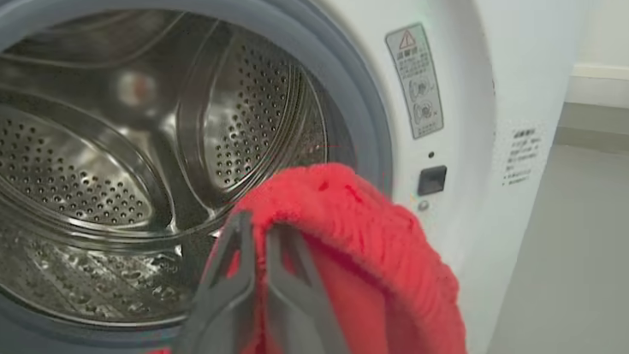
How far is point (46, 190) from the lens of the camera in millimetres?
587

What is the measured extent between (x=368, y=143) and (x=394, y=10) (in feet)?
0.280

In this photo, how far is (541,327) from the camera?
81.4 cm

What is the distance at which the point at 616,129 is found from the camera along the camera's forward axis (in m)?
1.453

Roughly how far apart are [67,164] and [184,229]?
0.694ft

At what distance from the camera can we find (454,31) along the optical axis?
283mm

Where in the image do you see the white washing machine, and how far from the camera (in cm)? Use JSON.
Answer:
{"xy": [487, 73], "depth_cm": 29.5}

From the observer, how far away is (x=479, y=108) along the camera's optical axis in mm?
314

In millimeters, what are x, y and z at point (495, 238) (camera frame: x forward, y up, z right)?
(376, -53, 153)

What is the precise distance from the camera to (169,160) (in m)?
0.640

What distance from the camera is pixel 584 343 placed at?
0.780 m

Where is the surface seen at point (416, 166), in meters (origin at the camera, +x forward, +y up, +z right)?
(0.331, 0.008, 0.076)

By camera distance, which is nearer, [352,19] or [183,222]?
[352,19]

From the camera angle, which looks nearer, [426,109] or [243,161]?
[426,109]

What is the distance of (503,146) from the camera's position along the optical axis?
32.8 cm

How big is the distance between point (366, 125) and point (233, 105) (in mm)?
399

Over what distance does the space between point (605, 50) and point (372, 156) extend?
1651 mm

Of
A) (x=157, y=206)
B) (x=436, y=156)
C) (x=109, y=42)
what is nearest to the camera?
(x=436, y=156)

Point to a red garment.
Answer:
(384, 251)
